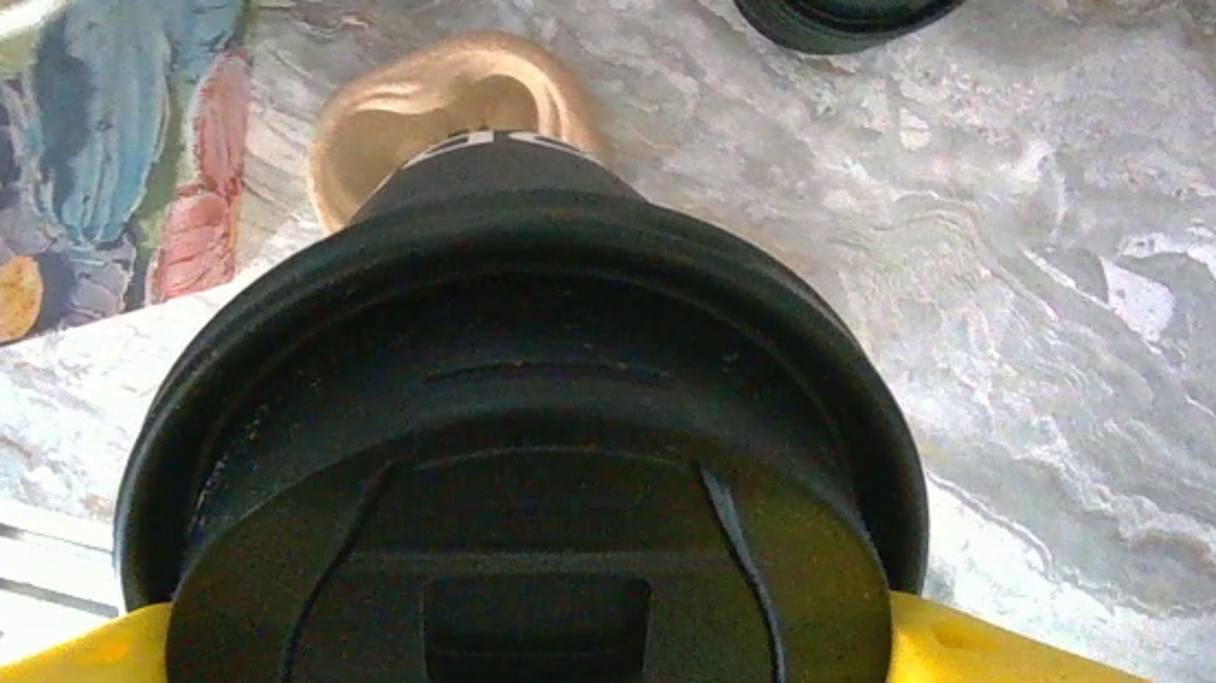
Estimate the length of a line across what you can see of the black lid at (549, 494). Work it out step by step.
True span ≈ 8.3 cm
Endpoints: (121, 494), (922, 494)
Span in pixels = 922 - 121 = 801 px
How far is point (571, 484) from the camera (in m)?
0.070
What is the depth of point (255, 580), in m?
0.074
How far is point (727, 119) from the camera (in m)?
0.349
